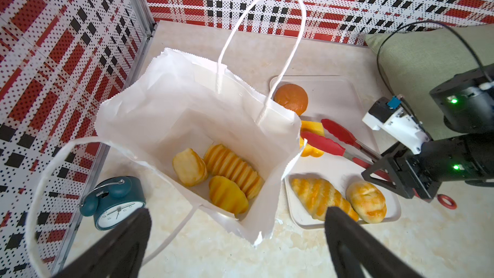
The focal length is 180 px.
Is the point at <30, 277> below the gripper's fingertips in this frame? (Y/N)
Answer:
Y.
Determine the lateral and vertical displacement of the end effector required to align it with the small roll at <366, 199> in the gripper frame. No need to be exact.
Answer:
Right 279 mm and down 242 mm.
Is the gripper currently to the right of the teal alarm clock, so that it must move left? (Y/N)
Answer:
Y.
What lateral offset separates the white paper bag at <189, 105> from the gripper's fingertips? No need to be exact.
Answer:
Left 91 mm.
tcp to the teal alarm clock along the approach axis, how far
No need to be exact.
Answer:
165 mm.
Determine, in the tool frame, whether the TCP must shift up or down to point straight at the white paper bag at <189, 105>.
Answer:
Down.
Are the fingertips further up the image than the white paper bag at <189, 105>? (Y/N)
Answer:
N.
